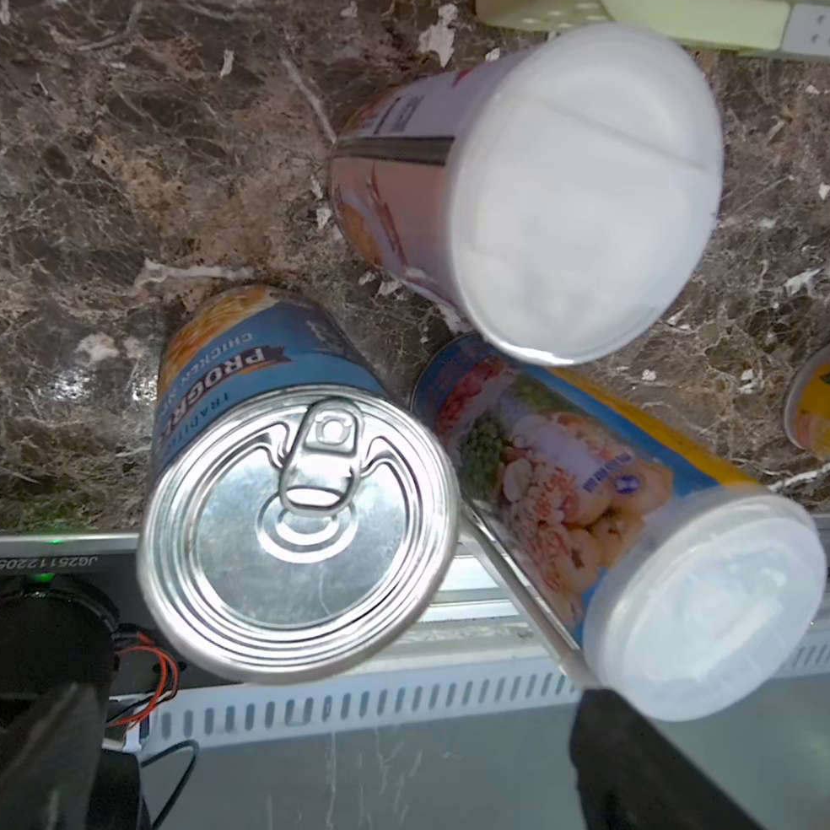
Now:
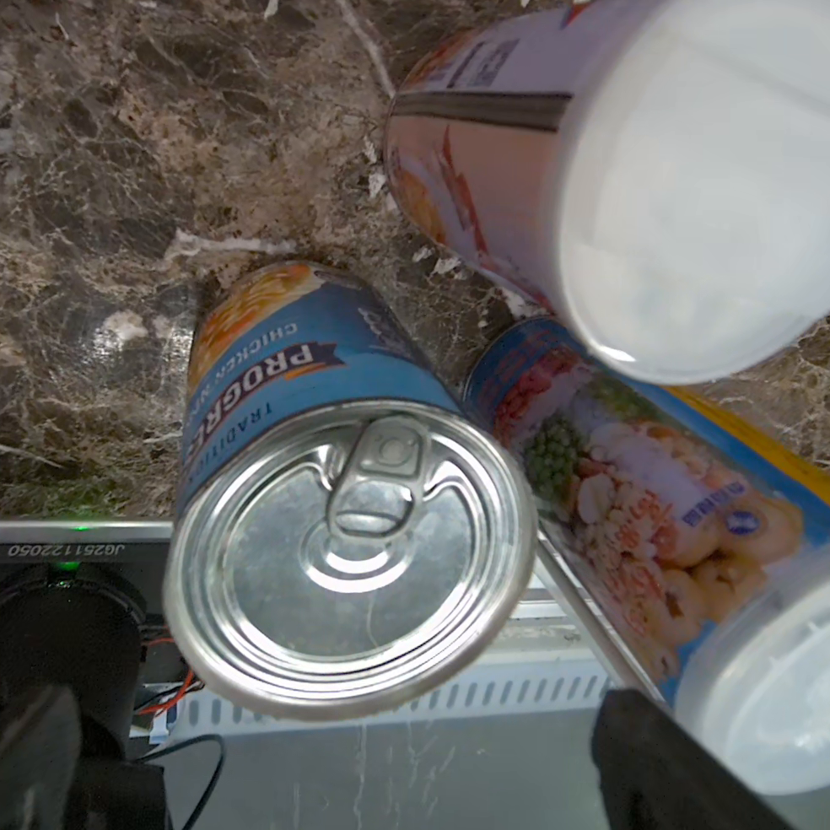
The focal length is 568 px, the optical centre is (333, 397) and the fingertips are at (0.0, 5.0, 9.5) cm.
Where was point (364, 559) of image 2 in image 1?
[314, 531]
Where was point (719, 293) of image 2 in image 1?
[584, 290]
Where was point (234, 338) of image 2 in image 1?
[198, 349]
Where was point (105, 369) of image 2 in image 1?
[79, 388]
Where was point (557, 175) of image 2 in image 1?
[447, 198]
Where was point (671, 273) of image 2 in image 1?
[544, 274]
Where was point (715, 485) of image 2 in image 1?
[608, 457]
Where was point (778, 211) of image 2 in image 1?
[619, 224]
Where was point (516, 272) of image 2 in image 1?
[429, 280]
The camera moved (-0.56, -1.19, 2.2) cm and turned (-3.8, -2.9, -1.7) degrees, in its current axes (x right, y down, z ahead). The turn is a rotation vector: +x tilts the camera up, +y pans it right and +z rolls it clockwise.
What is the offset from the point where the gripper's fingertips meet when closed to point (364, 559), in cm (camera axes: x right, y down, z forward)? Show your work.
Same point in image 1: (314, 531)
Lens distortion: small
Without the rotation = (314, 531) rotated by (3.8, 2.9, 1.7) degrees = (339, 492)
Disparity in y = 492 - 559 = -67 px
Pixels from centre = 492 - 397 = 95 px
Depth = (focal length * move down - pixels from centre * move ahead) / disparity = (568 * (-1.19) - 95 * 2.2) / (-67) = (-675.92 - 209) / (-67) = -884.92 / (-67) = 13.2 cm
Right of the camera ≈ 0.7 cm
Down from the camera ≈ 3.5 cm
Offset = (right, down, depth) - fingertips = (0.7, 3.5, 13.2) - (0.0, 5.0, 9.5) = (0.7, -1.5, 3.7) cm
Between the fingers? no
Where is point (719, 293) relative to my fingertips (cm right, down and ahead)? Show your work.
Same point in image 1: (584, 290)
Lens distortion: small
Without the rotation = (584, 290) rotated by (3.8, 2.9, 1.7) degrees = (627, 256)
Disparity in x = 627 - 719 = -92 px
Pixels from centre = 627 - 333 = 294 px
Depth = (focal length * move right - pixels from centre * move ahead) / disparity = (568 * (-0.56) - 294 * 2.2) / (-92) = (-318.08 - 646.8) / (-92) = -964.88 / (-92) = 10.5 cm
Right of the camera = (x - centre x) * depth / focal length = (719 - 333) * 10.5 / 568 = 7.1 cm
Down from the camera = (y - centre y) * depth / focal length = (293 - 397) * 10.5 / 568 = -1.9 cm
Offset = (right, down, depth) - fingertips = (7.1, -1.9, 10.5) - (0.0, 5.0, 9.5) = (7.1, -6.9, 1.0) cm
Between the fingers? no
